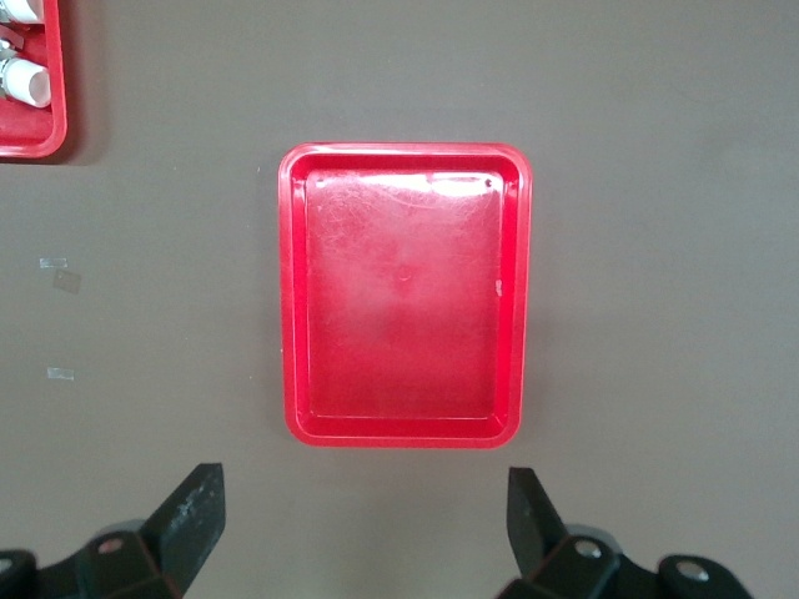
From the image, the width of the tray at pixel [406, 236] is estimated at 10.4 in.
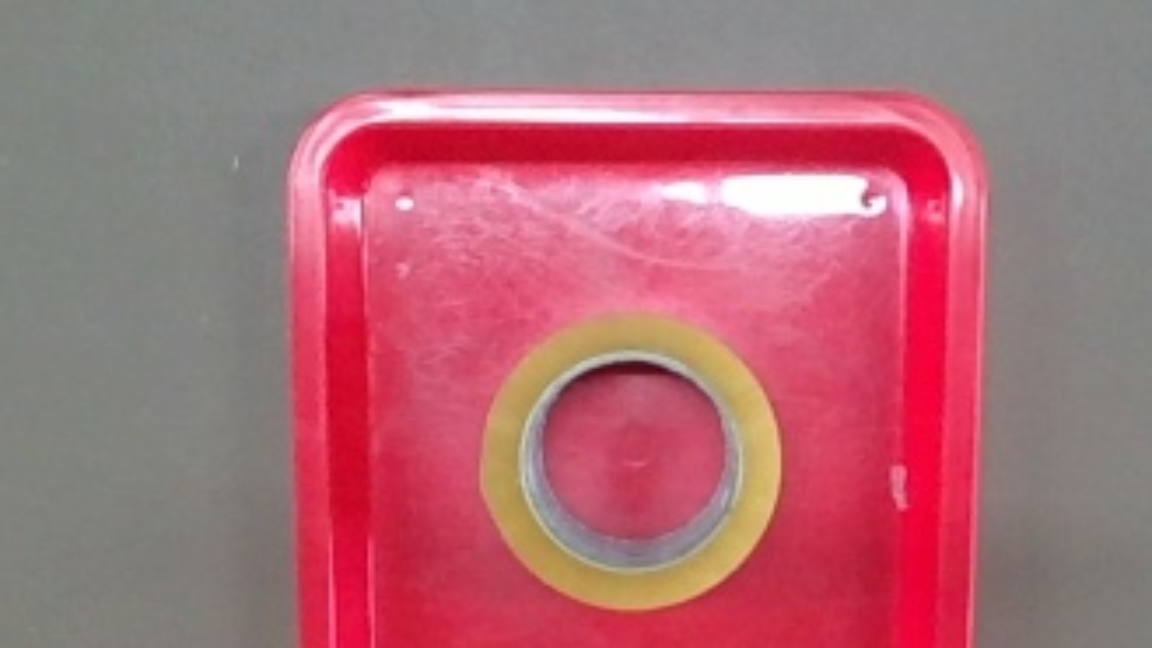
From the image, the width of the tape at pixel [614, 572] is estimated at 4.4 in.
